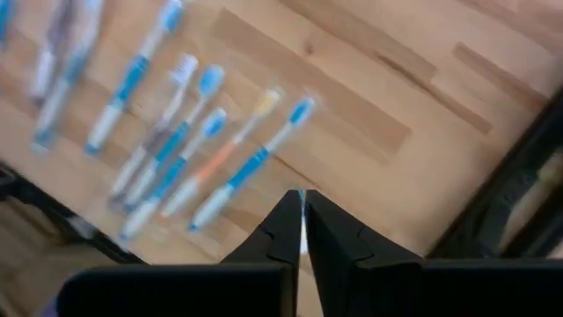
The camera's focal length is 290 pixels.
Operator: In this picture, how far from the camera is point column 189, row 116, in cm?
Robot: roughly 29.2 cm
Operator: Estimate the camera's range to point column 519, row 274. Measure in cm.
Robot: roughly 3.5 cm
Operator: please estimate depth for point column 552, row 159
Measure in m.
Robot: roughly 0.254 m
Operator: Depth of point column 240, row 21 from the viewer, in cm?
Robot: roughly 27.8 cm
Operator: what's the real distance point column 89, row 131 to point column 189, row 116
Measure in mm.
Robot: roughly 119 mm
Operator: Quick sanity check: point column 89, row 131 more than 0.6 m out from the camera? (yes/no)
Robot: no
